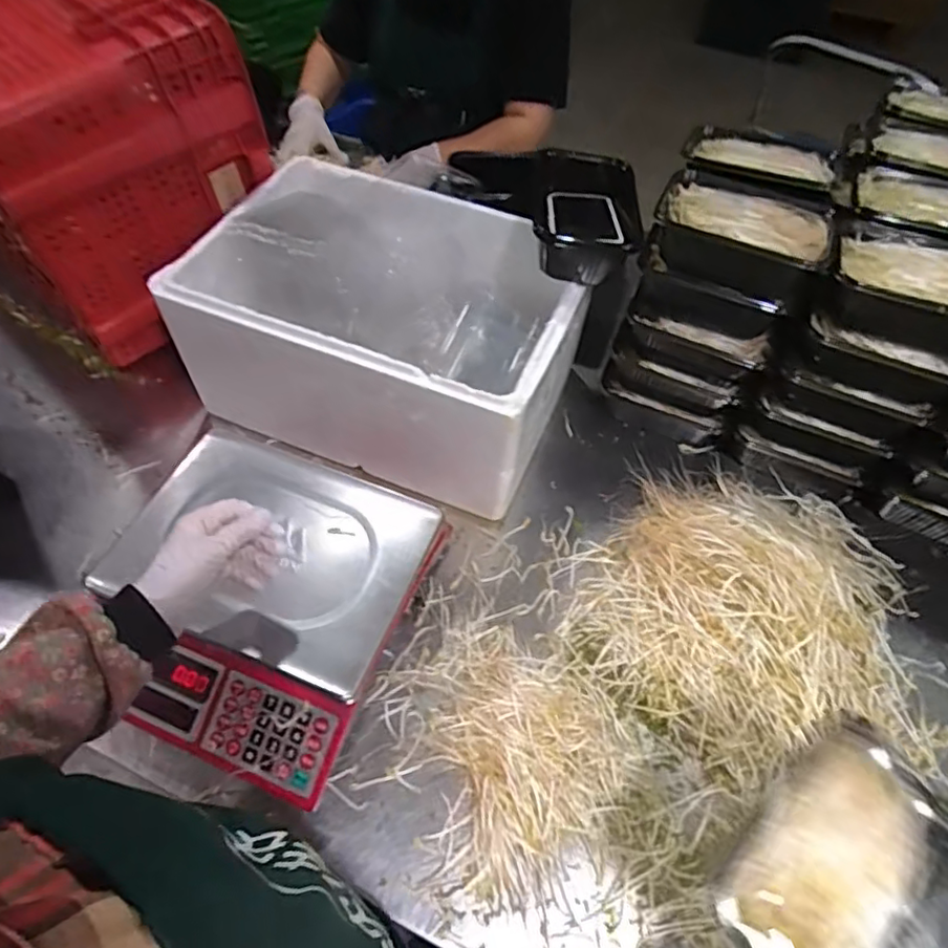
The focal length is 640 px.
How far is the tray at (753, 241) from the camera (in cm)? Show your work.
Edge pixels: (656, 205), (828, 267)
Actual span ~ 20.9 cm
Span in the image = sqrt((828 - 656)**2 + (267 - 205)**2) = 183 px
Distance = focal length * actual span / span in the image = 640 * 20.9 / 183 = 73.1 cm
